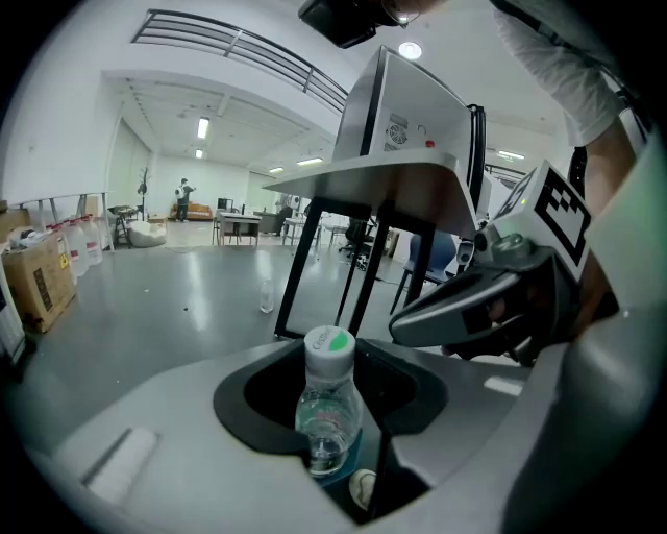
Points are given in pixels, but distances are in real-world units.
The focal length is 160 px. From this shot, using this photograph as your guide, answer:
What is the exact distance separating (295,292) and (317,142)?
4.208 meters

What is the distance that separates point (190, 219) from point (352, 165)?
746.7 cm

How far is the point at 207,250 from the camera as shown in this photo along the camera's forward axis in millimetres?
1882

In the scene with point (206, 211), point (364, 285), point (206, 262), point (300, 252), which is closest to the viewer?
point (364, 285)

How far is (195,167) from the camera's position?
441.0cm

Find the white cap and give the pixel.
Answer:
(329, 346)

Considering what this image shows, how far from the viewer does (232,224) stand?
236.1 cm

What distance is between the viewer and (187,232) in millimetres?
3508

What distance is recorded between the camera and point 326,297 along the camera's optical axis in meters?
1.511

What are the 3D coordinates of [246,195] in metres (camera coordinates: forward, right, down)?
(5.883, -3.443, -2.855)

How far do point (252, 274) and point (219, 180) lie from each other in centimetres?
617.5

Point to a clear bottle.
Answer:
(329, 402)

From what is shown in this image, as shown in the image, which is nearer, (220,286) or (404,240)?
(220,286)

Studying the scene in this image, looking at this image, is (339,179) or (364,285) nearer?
(339,179)

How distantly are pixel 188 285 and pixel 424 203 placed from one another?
1.562 meters

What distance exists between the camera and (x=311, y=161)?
4387 millimetres

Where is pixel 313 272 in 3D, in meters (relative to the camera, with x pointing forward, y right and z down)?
(2.080, -0.204, 0.126)

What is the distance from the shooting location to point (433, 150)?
10.9 centimetres

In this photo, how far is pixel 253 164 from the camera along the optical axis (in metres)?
5.279
